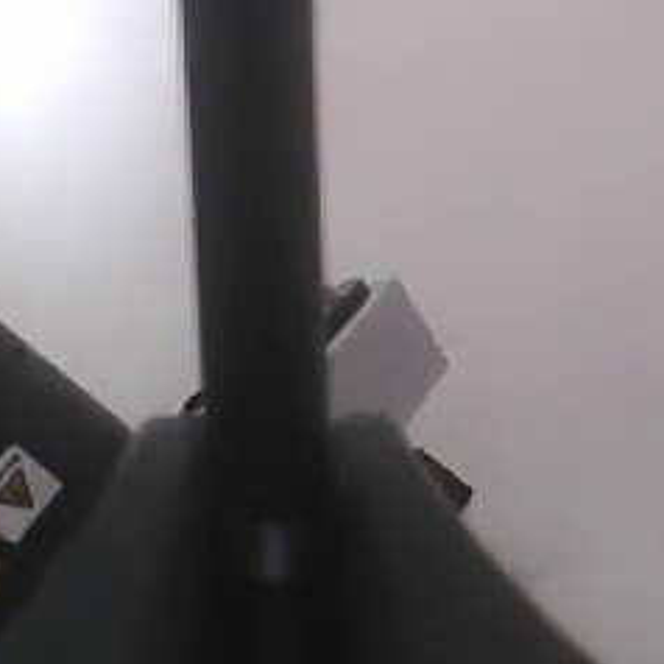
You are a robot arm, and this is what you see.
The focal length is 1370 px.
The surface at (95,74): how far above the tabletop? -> Its height is 0cm.
